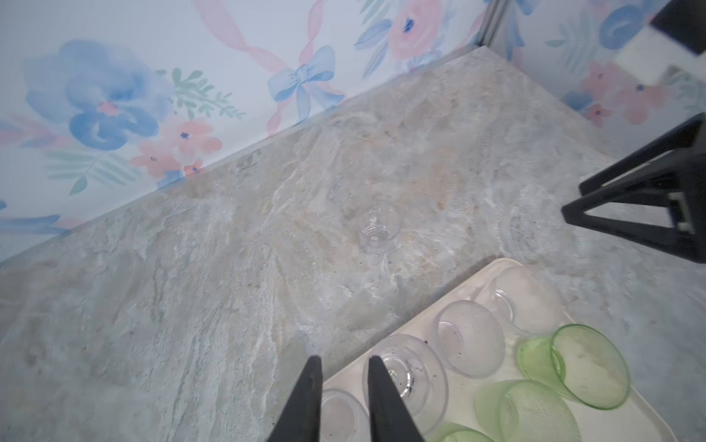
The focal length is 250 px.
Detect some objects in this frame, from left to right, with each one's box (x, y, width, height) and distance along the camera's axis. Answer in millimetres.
- small clear glass: [356, 200, 46, 55], 422 mm
- green plastic cup: [474, 380, 107, 62], 241 mm
- clear plastic cup: [475, 266, 90, 69], 358 mm
- green plastic cup: [517, 324, 114, 86], 310 mm

